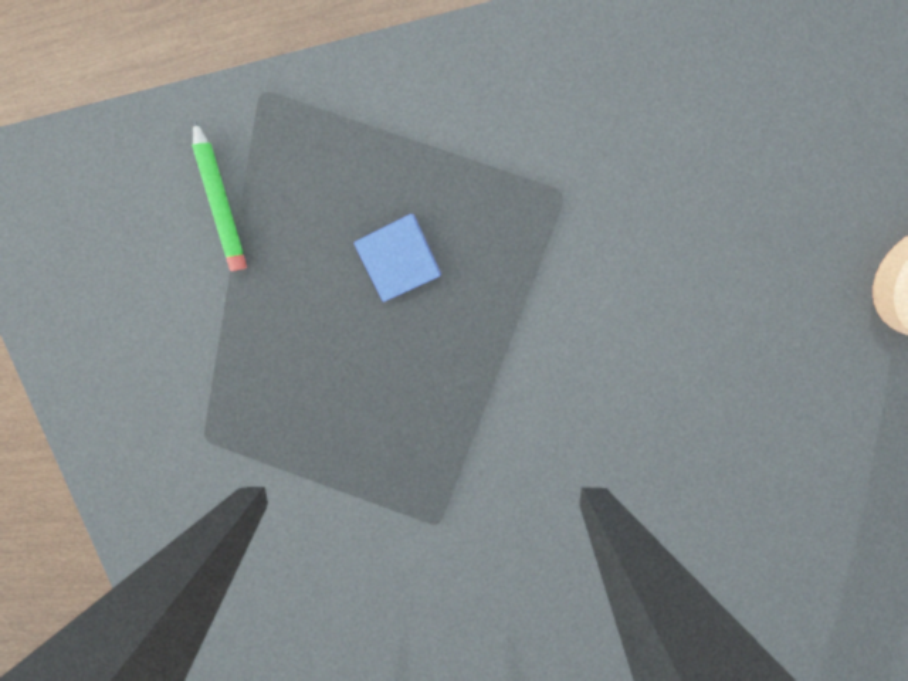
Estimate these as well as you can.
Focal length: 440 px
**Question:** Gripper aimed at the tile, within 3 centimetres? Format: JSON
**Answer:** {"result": false}

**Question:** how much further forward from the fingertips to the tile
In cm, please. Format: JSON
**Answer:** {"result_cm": 27.1}

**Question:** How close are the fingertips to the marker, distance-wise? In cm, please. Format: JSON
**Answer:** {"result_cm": 35.7}

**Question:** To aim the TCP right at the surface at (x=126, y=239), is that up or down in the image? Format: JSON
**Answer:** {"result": "up"}

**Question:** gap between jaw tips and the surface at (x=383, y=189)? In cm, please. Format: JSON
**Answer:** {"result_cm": 30.1}

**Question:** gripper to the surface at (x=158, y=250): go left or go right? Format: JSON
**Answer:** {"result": "left"}

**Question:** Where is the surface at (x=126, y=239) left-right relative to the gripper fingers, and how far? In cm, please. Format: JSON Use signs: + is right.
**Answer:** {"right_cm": -30.3}

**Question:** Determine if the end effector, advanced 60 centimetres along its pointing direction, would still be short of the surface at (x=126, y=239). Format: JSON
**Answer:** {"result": false}

